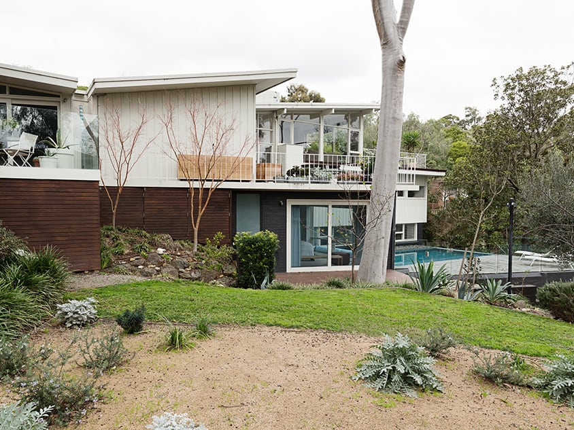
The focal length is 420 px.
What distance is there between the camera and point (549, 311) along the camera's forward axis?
343 inches

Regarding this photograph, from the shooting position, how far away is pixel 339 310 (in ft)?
21.2

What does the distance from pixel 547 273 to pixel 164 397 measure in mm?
12925

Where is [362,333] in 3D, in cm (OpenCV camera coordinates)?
(95, 151, 531)

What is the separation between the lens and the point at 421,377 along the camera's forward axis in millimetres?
3695

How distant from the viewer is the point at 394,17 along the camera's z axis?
1046 centimetres

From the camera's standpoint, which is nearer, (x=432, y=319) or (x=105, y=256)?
(x=432, y=319)

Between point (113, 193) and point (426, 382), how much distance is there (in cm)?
1030

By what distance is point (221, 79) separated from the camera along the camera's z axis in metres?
12.6

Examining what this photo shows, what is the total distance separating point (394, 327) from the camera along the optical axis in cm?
565

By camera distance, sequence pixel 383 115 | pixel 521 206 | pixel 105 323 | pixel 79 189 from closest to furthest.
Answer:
pixel 105 323 < pixel 79 189 < pixel 383 115 < pixel 521 206

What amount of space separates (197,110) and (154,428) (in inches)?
440

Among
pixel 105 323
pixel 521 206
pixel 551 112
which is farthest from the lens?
pixel 551 112

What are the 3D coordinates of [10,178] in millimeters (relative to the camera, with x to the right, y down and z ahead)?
(-5260, -686, 8024)

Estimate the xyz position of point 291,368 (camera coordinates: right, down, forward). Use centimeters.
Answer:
(4, 150, 408)

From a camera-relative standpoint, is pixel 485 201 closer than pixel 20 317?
No

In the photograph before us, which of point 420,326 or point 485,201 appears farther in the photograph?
point 485,201

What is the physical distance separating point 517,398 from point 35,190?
28.2 ft

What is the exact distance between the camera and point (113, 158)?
39.3 feet

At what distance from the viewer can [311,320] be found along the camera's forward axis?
19.2ft

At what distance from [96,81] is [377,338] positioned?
33.8 ft

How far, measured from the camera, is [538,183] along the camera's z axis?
11824mm

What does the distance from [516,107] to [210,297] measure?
18094 mm
